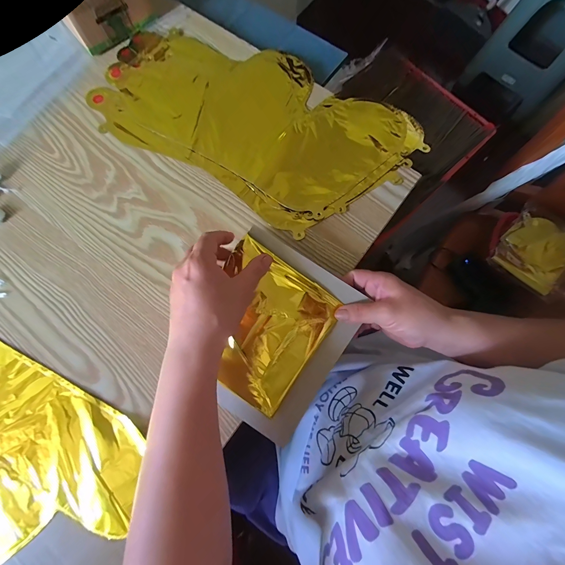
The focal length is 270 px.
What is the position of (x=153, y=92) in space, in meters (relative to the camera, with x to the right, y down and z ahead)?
(-0.196, -0.289, 0.413)

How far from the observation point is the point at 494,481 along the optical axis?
0.552 ft

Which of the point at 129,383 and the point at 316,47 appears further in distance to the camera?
the point at 316,47

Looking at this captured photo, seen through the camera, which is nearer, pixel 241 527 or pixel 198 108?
pixel 198 108

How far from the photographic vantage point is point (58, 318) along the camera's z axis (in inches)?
13.32

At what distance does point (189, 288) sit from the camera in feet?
0.794

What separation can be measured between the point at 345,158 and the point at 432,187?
1.411 feet

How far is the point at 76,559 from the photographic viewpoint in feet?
0.926

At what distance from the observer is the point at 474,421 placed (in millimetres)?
189

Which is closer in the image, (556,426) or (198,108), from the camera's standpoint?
(556,426)

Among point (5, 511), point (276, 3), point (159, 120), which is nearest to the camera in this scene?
point (5, 511)

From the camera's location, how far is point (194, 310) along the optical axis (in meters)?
0.235

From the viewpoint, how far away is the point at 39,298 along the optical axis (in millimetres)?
346

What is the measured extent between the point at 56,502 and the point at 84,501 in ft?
0.115

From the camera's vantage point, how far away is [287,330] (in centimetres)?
31.1

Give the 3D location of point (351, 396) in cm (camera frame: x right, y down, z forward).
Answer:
(8.9, 14.8, 35.4)

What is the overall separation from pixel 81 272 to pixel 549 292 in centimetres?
88.1

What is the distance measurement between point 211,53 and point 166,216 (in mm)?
278

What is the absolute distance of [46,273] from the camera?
35.3cm

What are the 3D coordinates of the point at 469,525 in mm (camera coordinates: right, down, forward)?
(108, 141, 158)

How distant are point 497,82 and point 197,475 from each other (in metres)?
1.946

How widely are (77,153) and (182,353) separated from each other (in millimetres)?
368

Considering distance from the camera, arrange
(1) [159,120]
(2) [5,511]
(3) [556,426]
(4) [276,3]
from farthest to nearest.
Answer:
(4) [276,3], (1) [159,120], (2) [5,511], (3) [556,426]
